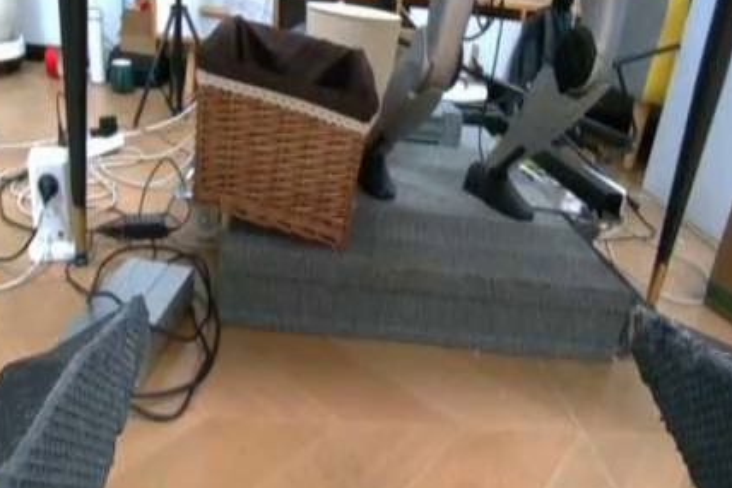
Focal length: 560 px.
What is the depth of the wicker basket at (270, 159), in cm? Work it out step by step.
Physical size ~ 28.4 cm
Endpoints: (197, 138), (355, 185)
Size in the image = sqrt((355 - 197)**2 + (185 - 138)**2) = 165 px
Distance from the camera = focal length * physical size / size in the image = 560 * 28.4 / 165 = 96.4 cm
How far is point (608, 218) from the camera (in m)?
1.390
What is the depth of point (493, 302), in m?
1.024
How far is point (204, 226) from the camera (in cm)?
133.5
